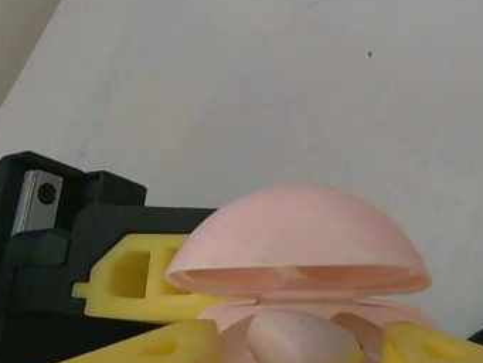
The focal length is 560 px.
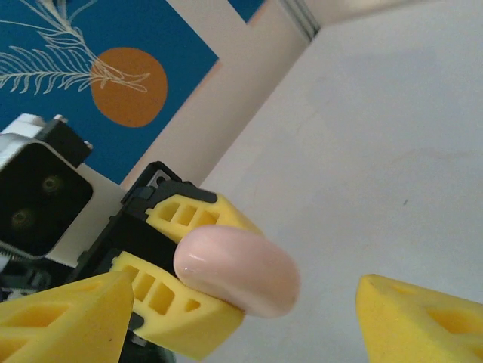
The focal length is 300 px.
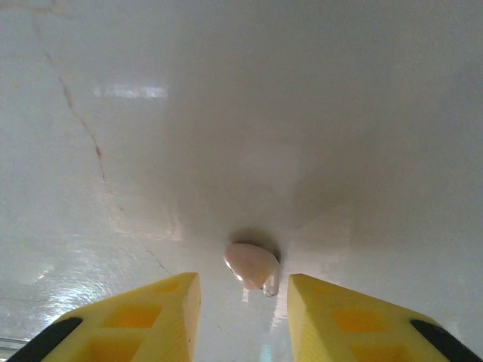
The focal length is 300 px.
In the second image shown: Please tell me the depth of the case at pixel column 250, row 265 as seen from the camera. 9.5 cm
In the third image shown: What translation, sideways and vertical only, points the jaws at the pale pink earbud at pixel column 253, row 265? right: 0.3 cm / up: 0.5 cm
